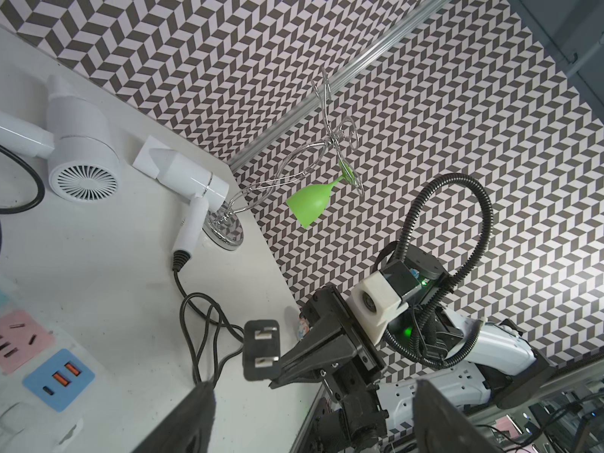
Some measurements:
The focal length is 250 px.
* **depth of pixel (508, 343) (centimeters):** 38.5
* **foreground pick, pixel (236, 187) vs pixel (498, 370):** pixel (498, 370)
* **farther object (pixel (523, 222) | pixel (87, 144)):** pixel (523, 222)
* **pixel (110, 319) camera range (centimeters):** 27.8
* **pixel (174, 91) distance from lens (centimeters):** 61.4
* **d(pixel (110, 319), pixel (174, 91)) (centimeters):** 52.3
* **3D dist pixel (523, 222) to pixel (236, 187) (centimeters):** 85.3
